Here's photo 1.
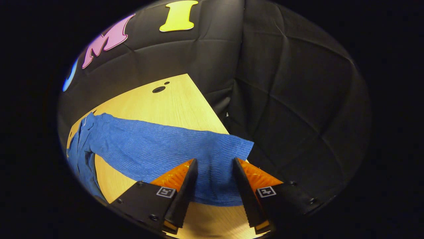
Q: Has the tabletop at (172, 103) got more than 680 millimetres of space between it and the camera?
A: no
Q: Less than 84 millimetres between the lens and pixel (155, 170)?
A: no
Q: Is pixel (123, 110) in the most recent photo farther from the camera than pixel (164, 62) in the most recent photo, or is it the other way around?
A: pixel (164, 62) in the most recent photo
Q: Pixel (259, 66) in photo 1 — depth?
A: 439 millimetres
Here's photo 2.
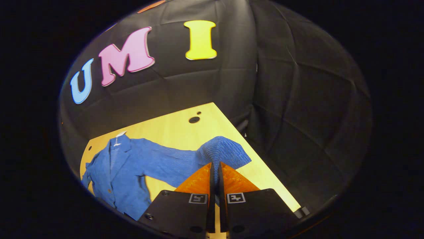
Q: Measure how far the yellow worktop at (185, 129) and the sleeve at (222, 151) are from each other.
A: 303 millimetres
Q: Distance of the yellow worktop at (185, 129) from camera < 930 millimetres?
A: yes
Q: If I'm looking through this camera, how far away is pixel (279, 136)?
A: 605 millimetres
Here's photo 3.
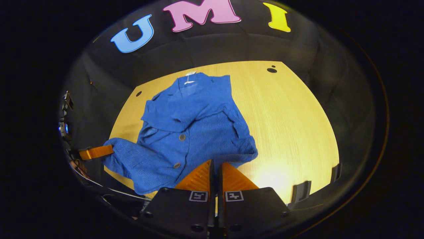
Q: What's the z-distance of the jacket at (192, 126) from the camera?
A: 327 millimetres
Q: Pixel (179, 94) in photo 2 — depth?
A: 551 millimetres
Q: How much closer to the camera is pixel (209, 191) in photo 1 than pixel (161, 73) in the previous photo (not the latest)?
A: 341 millimetres
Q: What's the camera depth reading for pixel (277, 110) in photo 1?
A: 458 millimetres
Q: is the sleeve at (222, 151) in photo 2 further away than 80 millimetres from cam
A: yes
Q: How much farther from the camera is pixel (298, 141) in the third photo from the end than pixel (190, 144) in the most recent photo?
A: 90 millimetres
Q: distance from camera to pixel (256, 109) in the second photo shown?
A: 747 millimetres
